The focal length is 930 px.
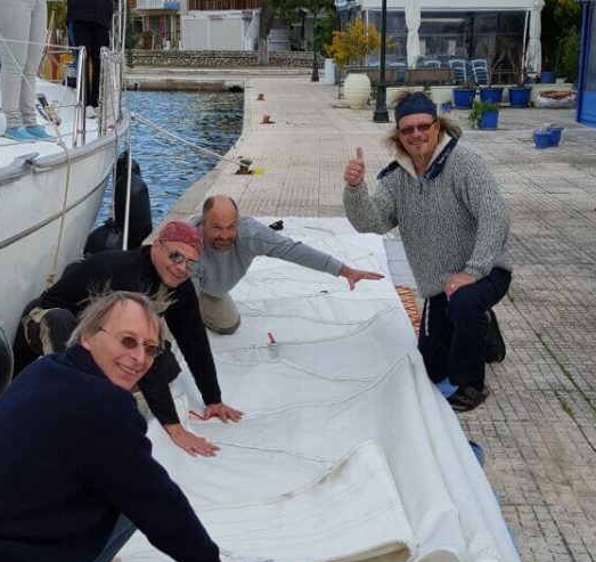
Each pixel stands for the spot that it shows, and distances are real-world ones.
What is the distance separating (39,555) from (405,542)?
4.24 ft

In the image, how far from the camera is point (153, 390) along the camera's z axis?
12.8 feet

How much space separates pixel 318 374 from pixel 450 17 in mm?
25053

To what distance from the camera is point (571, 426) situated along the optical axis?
4.61 m

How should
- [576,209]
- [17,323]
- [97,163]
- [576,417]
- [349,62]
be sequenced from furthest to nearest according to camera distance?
[349,62], [576,209], [97,163], [17,323], [576,417]

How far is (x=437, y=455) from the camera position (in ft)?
12.6

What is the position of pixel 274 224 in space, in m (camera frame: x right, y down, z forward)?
(-0.22, -0.53, 8.61)

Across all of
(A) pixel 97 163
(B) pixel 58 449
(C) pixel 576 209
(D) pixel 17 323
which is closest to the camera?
(B) pixel 58 449

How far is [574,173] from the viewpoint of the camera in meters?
13.0

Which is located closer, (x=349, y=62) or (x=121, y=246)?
(x=121, y=246)

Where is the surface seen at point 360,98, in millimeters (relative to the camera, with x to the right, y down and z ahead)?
(1705, -4954, 25207)

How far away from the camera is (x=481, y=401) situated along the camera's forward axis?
16.2ft

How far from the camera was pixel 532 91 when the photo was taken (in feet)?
82.4

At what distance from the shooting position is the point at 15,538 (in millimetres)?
2365

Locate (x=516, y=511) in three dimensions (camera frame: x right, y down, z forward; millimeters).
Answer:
(905, 952, 3804)

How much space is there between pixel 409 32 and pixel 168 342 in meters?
21.8

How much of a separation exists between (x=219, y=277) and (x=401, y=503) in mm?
2326

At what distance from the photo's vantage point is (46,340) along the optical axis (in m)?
4.68

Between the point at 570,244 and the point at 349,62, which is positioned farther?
the point at 349,62

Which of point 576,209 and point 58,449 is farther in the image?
point 576,209

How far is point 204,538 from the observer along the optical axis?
2644mm

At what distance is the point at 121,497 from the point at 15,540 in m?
0.28

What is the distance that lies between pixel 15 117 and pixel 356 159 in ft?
11.0
